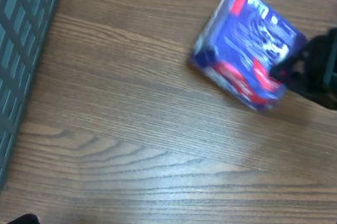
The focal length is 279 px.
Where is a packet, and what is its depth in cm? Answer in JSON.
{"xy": [251, 37], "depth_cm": 36.3}
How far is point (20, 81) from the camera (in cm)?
30.0
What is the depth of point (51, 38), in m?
0.378
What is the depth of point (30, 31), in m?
0.297
